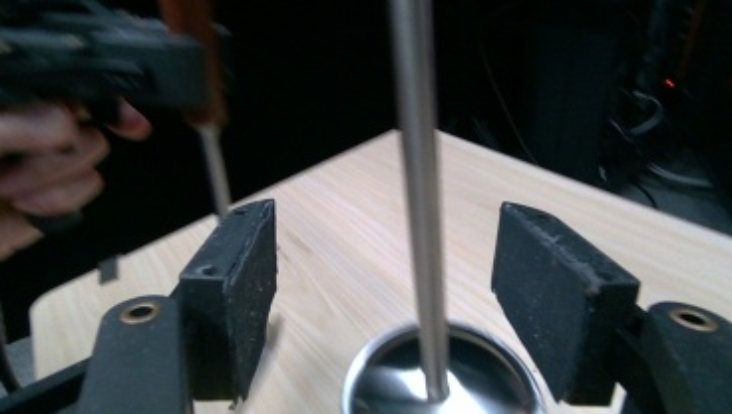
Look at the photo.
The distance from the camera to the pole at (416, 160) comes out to twenty-one centimetres.
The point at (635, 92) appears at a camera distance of one hundred fifty-two centimetres.
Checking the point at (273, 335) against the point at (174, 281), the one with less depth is the point at (273, 335).
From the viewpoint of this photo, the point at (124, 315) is six centimetres away.
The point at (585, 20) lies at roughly one hundred eighteen centimetres from the camera.
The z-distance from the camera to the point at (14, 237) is twenty-two centimetres.
